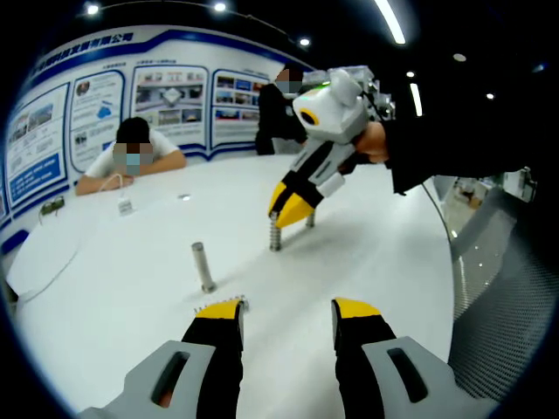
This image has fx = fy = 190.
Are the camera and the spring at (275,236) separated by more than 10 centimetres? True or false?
True.

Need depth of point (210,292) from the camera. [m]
0.175 metres.

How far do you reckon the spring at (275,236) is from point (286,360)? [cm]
15.9 centimetres.

